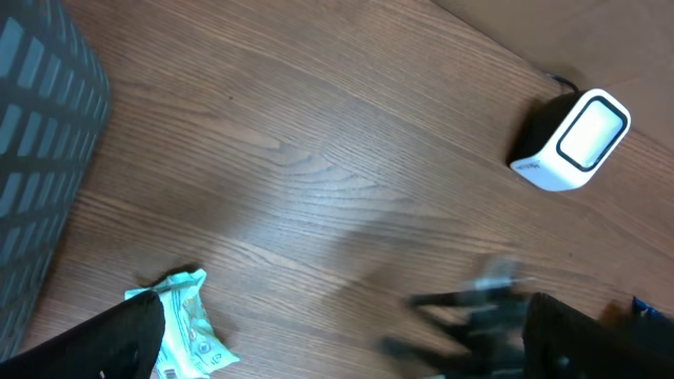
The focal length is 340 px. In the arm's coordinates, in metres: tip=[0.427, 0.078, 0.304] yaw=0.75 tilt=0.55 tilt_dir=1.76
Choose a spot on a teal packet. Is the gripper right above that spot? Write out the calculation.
Teal packet: pixel (195, 354)
Going straight down, the gripper lands at: (254, 219)
Offset right in the picture ≈ -0.058 m
Offset up in the picture ≈ -0.127 m
Picture right, in the arm's axes = (cos(yaw), sin(yaw)) = (cos(0.75), sin(0.75)) = (0.732, 0.682)
Picture up, in the arm's axes = (-sin(yaw), cos(yaw)) = (-0.682, 0.732)
Move = offset right × picture right + offset up × picture up = -0.058 × (0.732, 0.682) + (-0.127) × (-0.682, 0.732) = (0.044, -0.133) m
New position = tip + move = (0.427, 0.078) + (0.044, -0.133) = (0.471, -0.055) m
Distance to move = √(0.044² + (-0.133)²) = 0.140 m
Lined up (within 0.02 m)? 0.140 ≥ 0.02, so no
